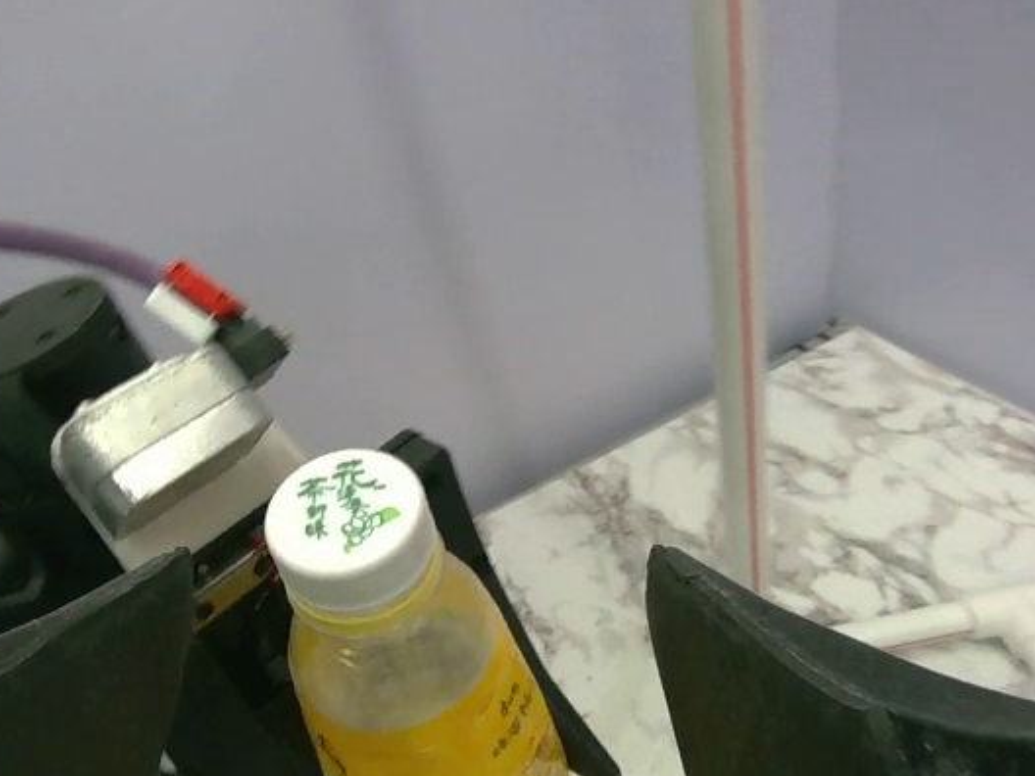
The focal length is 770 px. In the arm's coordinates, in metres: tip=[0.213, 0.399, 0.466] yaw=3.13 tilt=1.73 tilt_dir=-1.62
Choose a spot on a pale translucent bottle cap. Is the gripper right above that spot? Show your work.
Pale translucent bottle cap: at (351, 530)
Where the gripper would land: (417, 568)
Error right in the image ≈ -0.005 m
Error up in the image ≈ -0.007 m (measured parallel to the ground, though from here the point appears above the landing spot)
Image right, in the arm's axes = (cos(yaw), sin(yaw)) = (cos(3.13), sin(3.13)) = (-1.000, 0.012)
Image up, in the arm's axes = (-sin(yaw), cos(yaw)) = (-0.012, -1.000)
Move = error right × image right + error up × image up = -0.005 × (-1.000, 0.012) + (-0.007) × (-0.012, -1.000) = (0.005, 0.007) m
New position = tip + move = (0.213, 0.399) + (0.005, 0.007) = (0.218, 0.406) m
Distance to move = √(0.005² + 0.007²) = 0.009 m
Lined up (within 0.02 m)? 0.009 < 0.02, so yes
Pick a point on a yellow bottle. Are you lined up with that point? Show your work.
Yellow bottle: at (430, 726)
Where the gripper would land: (417, 568)
Error right in the image ≈ -0.008 m
Error up in the image ≈ -0.010 m
Image right, in the arm's axes = (cos(yaw), sin(yaw)) = (cos(3.13), sin(3.13)) = (-1.000, 0.012)
Image up, in the arm's axes = (-sin(yaw), cos(yaw)) = (-0.012, -1.000)
Move = error right × image right + error up × image up = -0.008 × (-1.000, 0.012) + (-0.010) × (-0.012, -1.000) = (0.008, 0.010) m
New position = tip + move = (0.213, 0.399) + (0.008, 0.010) = (0.221, 0.409) m
Distance to move = √(0.008² + 0.010²) = 0.013 m
Lined up (within 0.02 m)? 0.013 < 0.02, so yes
